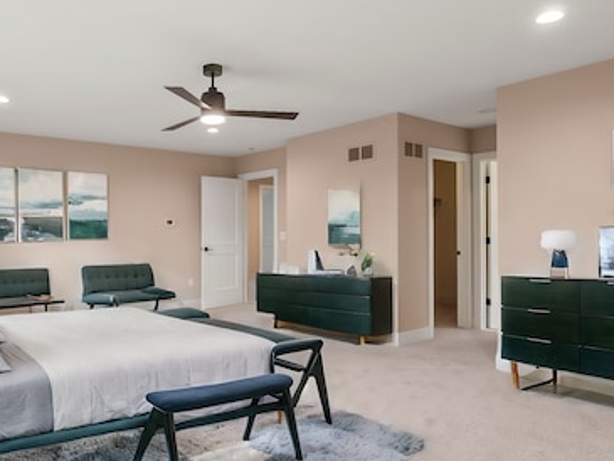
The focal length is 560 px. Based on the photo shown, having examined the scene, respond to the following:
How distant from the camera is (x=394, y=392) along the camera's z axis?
439 cm

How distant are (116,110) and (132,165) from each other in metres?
2.39

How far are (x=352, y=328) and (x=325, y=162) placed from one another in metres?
2.21

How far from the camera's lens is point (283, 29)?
3.77 metres

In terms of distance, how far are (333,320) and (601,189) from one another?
2963 mm

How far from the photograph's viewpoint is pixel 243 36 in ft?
12.7

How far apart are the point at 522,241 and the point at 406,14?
2492 mm

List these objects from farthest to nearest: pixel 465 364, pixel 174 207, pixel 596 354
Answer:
pixel 174 207 → pixel 465 364 → pixel 596 354

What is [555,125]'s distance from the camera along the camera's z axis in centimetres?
501

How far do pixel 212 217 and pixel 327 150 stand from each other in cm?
275

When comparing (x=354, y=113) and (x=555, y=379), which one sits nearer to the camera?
(x=555, y=379)

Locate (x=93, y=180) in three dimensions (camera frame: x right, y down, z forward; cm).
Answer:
(-310, -72, 774)

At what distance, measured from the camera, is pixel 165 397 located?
2.58 m

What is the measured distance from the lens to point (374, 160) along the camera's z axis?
6605mm

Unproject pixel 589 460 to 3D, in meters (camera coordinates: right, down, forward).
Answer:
(1.51, 1.25, 3.24)

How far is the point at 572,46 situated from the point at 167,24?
2.94m

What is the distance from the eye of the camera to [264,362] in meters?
3.34

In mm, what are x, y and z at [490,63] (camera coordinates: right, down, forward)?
(1434, -1335, 4682)

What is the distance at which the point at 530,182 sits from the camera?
5.16m

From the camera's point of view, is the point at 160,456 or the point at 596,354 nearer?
the point at 160,456

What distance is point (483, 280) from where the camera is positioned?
24.4 ft

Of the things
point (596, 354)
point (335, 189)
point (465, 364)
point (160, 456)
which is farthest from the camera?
point (335, 189)
